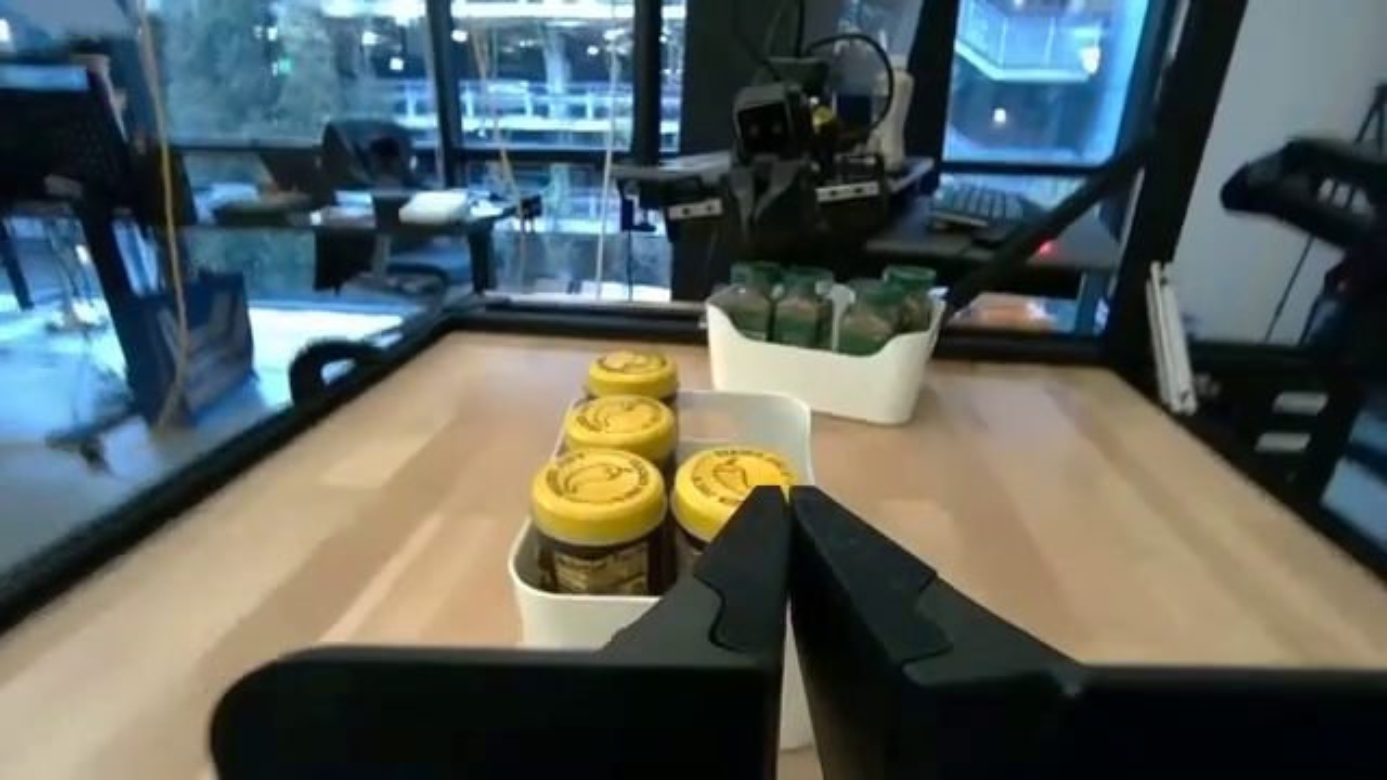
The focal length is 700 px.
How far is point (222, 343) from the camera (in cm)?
265.4
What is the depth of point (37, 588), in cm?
35.0
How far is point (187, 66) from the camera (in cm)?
317.0
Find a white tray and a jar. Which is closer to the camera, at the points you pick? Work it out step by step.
White tray: pixel (850, 386), depth ≈ 58.1 cm
Jar: pixel (599, 505), depth ≈ 24.4 cm
Compare the depths: 24.4 < 58.1
Closer: jar
